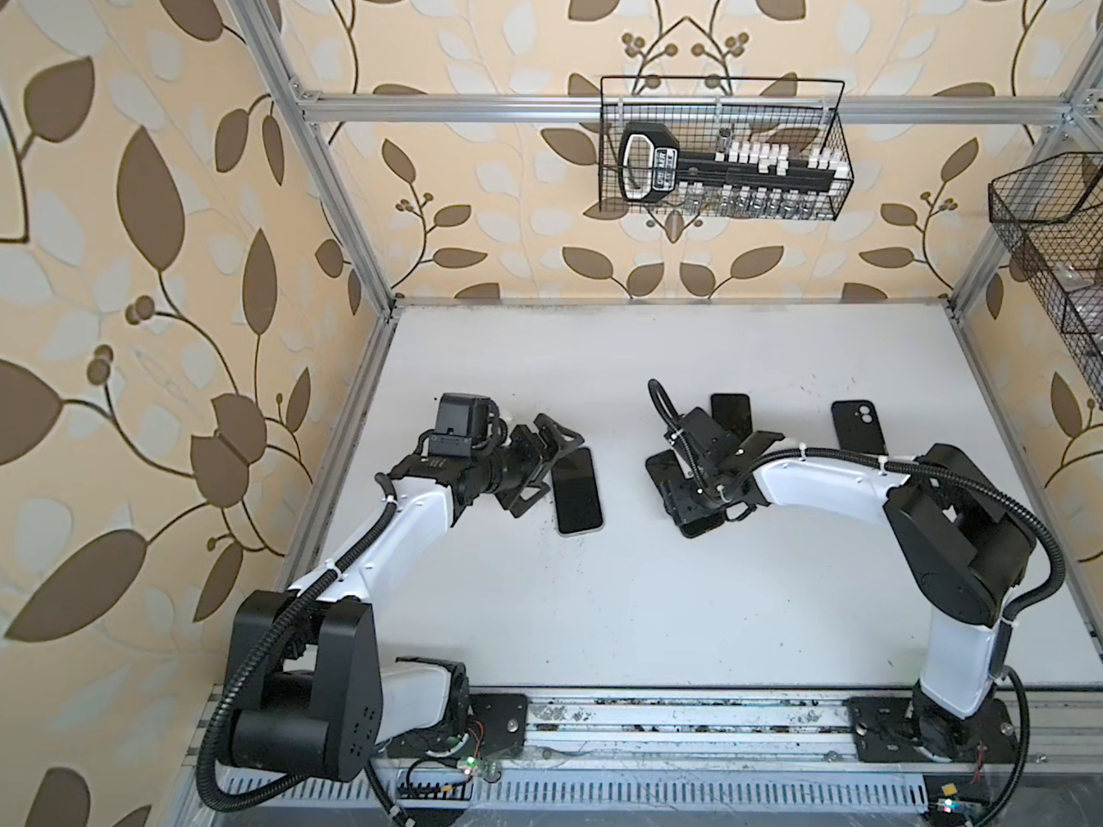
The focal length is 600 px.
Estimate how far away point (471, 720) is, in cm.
74.5
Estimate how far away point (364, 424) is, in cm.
105.9
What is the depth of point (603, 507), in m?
0.940
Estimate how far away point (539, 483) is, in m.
0.787
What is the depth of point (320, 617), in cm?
44.6
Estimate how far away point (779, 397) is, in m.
1.073
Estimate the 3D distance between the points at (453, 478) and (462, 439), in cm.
7.6
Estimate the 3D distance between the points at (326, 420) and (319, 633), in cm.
68.9
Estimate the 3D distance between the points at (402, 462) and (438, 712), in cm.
26.3
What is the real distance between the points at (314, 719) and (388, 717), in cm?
13.8
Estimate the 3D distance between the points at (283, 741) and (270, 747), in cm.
1.1
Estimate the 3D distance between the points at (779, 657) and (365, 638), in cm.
58.6
